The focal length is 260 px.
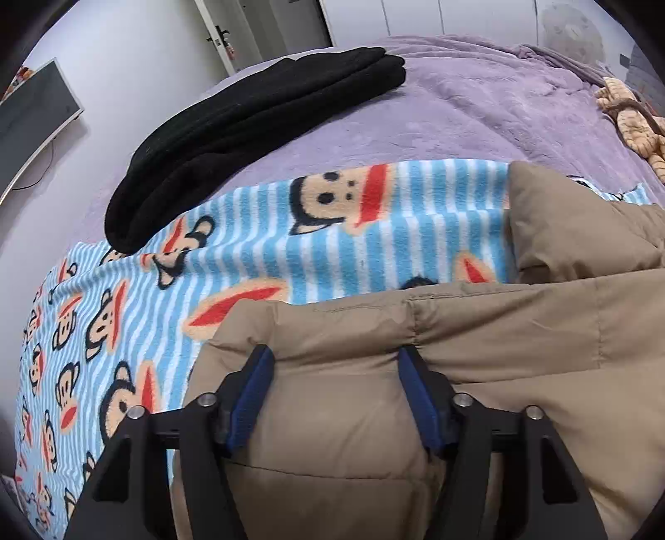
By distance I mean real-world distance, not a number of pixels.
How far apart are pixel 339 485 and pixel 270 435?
0.032m

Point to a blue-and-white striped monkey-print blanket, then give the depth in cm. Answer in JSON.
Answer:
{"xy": [332, 249], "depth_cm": 14.3}

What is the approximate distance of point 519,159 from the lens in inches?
7.00

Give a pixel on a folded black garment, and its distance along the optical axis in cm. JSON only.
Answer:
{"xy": [257, 136], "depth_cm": 23.9}

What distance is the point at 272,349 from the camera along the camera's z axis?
0.370ft

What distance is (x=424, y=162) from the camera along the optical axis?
0.491 feet

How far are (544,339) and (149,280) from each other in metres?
0.264

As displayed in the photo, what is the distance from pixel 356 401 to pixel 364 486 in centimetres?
3.4

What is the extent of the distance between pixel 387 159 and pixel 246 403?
0.208 metres

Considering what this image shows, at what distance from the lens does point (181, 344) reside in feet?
0.451

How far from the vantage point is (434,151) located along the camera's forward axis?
19.7 centimetres

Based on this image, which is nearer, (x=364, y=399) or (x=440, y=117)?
(x=364, y=399)

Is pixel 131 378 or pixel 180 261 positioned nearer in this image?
pixel 131 378

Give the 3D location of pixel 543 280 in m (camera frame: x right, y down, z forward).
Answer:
(0.098, -0.002, 0.091)

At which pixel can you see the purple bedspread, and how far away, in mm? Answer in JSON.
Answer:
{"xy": [478, 104], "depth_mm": 235}

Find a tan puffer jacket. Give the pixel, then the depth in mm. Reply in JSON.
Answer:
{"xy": [478, 332], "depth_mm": 95}

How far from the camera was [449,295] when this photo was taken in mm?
102

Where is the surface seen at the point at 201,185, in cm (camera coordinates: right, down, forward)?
(-13.7, -10.1, 22.4)

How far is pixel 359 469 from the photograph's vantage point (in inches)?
2.85

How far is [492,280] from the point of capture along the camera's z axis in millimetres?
121

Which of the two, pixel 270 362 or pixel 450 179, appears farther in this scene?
pixel 450 179

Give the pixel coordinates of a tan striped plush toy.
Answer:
(631, 121)
